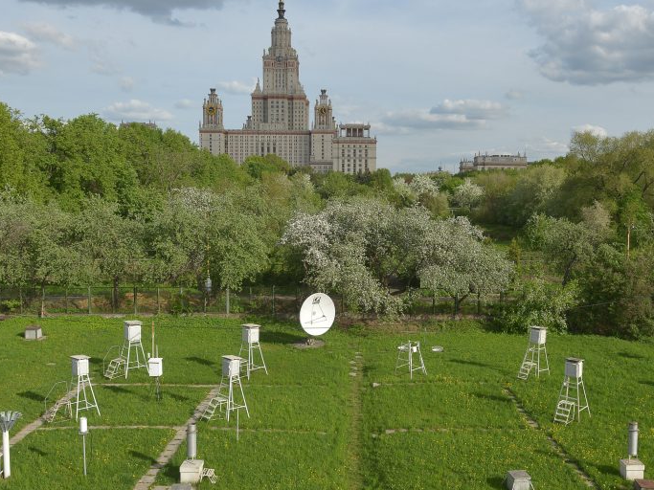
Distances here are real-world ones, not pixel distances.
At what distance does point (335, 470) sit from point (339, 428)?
2477 mm

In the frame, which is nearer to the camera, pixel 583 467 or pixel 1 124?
pixel 583 467

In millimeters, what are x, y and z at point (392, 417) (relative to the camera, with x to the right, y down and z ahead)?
(1749, 4614, 16091)

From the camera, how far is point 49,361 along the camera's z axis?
22.3m

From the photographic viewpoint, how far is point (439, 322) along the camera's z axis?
2729cm

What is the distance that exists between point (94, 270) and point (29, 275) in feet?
9.58

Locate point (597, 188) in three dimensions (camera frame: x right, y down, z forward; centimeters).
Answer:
(2233, -471, 4863)

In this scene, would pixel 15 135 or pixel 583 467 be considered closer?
pixel 583 467

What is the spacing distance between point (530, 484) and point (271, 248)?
2401 cm

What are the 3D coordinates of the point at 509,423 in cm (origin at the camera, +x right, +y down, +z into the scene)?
(478, 467, 1550)

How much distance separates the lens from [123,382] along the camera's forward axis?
19.8 m

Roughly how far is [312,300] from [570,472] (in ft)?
40.5

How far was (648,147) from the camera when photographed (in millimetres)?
46700

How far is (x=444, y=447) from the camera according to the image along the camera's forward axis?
14.0 meters

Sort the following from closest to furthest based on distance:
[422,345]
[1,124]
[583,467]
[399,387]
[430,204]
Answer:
[583,467] → [399,387] → [422,345] → [1,124] → [430,204]

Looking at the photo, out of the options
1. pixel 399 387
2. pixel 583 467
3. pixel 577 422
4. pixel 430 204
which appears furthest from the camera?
pixel 430 204

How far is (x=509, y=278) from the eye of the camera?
90.0 ft

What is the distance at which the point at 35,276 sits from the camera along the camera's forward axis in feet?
95.7

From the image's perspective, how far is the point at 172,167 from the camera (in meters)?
59.2

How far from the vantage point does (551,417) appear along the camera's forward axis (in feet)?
51.8

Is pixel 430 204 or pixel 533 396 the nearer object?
pixel 533 396

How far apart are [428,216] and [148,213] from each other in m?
22.7

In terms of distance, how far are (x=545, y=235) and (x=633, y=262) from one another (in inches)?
291
